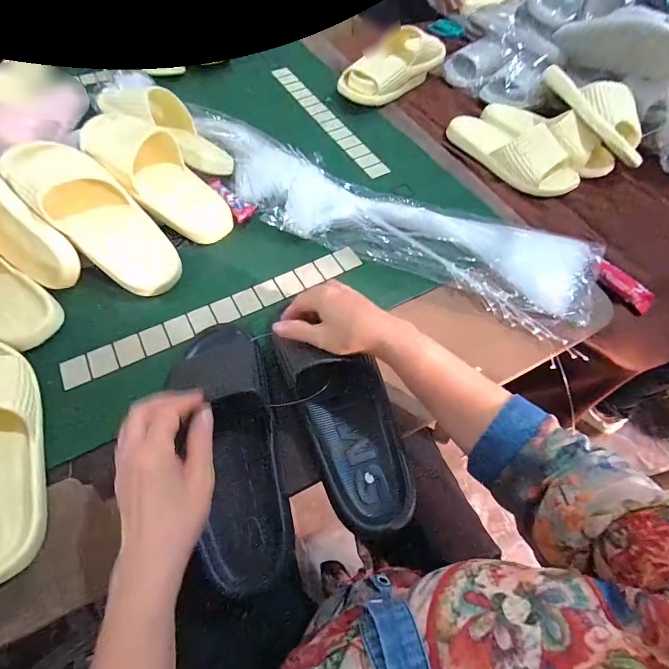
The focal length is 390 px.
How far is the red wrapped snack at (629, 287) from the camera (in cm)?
51.4
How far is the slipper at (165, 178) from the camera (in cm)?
55.4
